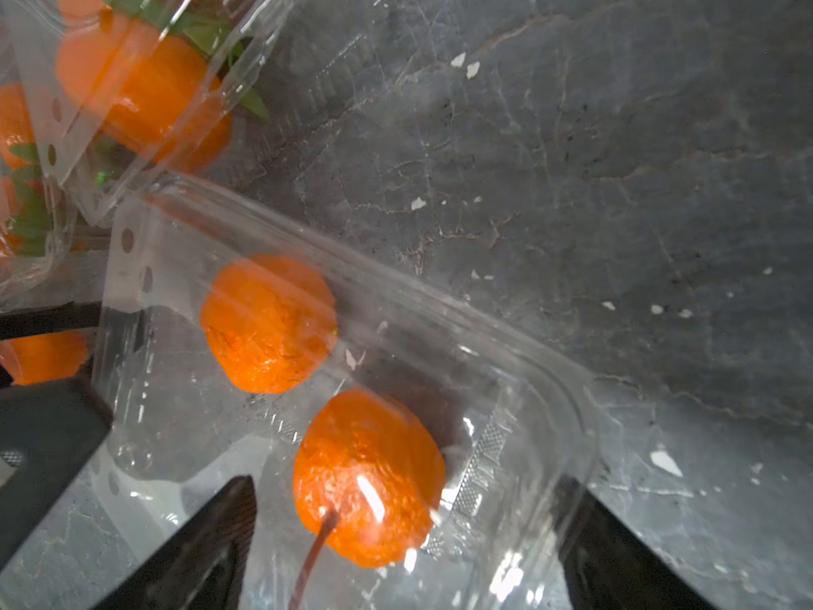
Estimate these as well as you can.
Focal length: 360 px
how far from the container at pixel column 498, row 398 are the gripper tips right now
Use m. Distance is 0.057m.
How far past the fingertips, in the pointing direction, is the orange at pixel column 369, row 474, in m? 0.023m.
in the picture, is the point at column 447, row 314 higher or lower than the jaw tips In the picture, the point at column 447, row 314 appears higher than the jaw tips.
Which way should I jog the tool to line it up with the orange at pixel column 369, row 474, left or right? It's left for the orange at pixel column 369, row 474.
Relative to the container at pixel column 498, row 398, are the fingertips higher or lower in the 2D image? The fingertips are lower in the 2D image.
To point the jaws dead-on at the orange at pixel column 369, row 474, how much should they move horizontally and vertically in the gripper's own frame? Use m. Go 0.015m to the left and 0.023m down.
